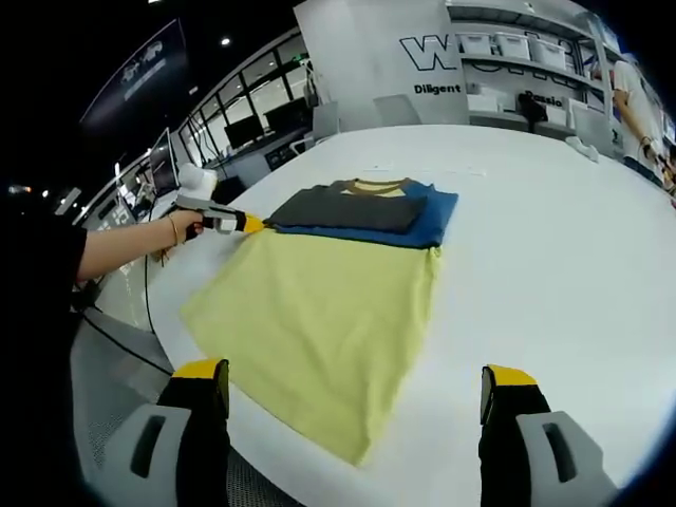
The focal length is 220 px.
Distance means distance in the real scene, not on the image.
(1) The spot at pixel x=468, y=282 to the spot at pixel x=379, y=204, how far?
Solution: 21.1 centimetres
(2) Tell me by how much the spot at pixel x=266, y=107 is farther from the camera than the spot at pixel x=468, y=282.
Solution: 286.8 centimetres
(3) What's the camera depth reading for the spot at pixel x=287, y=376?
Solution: 19.0 centimetres
